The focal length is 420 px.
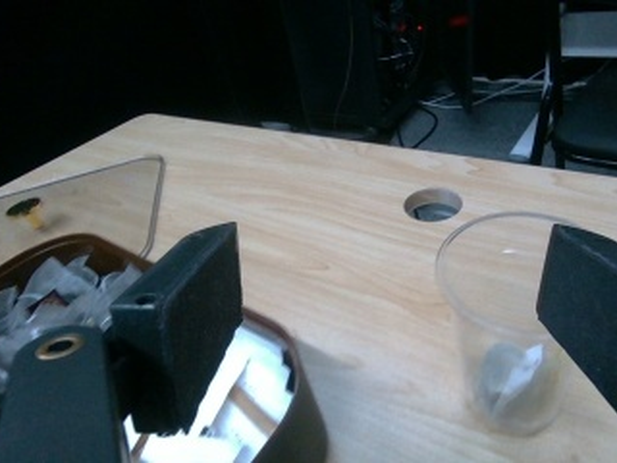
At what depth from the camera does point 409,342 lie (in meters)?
0.252

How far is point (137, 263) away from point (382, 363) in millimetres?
164

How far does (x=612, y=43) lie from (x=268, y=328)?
5.388 ft

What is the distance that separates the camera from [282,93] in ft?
5.208

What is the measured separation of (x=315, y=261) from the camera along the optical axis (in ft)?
1.089

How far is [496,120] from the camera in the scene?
1.688m

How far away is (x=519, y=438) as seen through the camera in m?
0.194

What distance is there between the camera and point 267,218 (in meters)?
0.395

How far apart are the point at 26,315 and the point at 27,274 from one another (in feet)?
0.185

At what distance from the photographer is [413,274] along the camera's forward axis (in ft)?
0.970

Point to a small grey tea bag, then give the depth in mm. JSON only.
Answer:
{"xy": [508, 381], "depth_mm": 163}

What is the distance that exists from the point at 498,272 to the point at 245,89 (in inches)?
61.04

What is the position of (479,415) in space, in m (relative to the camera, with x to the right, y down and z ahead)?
(0.085, 0.092, 0.200)

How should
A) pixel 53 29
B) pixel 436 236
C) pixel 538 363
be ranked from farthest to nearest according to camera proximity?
pixel 53 29 > pixel 436 236 > pixel 538 363

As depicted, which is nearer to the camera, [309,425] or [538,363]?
[538,363]

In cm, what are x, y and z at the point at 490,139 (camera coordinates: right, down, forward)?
(71.4, -35.9, 157.9)

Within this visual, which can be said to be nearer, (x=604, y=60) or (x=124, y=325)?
(x=124, y=325)

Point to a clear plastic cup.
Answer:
[508,319]

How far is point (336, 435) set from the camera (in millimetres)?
219
